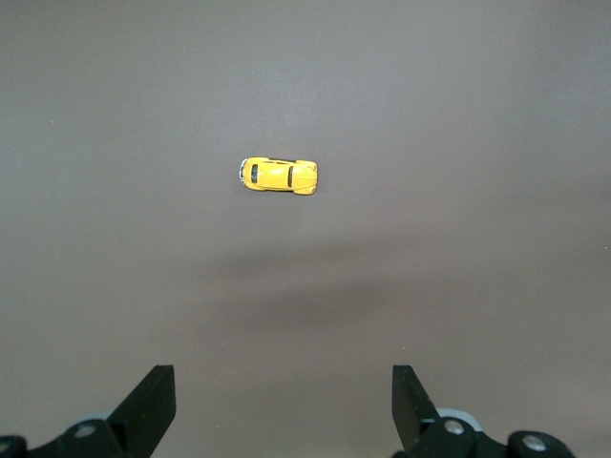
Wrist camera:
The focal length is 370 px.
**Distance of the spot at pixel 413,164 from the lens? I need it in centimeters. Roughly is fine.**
54 cm.

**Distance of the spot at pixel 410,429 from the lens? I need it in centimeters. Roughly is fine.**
13 cm.

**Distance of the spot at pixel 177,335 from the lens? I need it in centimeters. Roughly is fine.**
58 cm.

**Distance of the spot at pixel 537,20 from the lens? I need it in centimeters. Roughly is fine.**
50 cm.

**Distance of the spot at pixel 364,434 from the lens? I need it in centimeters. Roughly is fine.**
62 cm.

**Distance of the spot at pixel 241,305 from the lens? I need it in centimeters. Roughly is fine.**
58 cm.

